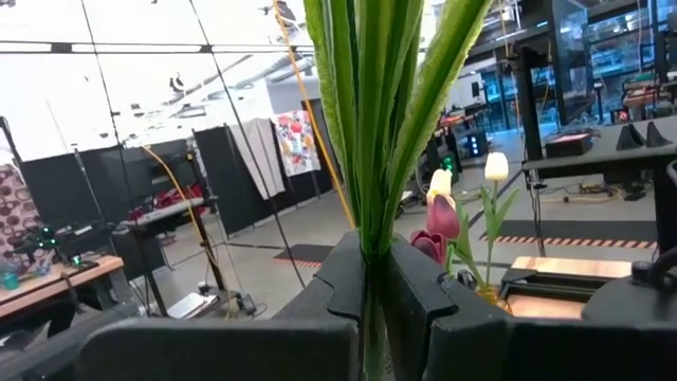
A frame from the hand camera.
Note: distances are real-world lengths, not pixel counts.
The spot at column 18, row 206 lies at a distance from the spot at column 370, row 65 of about 310.9 centimetres.
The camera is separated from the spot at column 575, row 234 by 268.0 centimetres.
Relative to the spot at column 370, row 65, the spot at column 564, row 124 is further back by 97.2 centimetres.
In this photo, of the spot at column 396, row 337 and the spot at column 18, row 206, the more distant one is the spot at column 18, row 206.
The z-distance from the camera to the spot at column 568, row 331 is 3.4 centimetres.
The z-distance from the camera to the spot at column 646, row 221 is 260.6 centimetres.
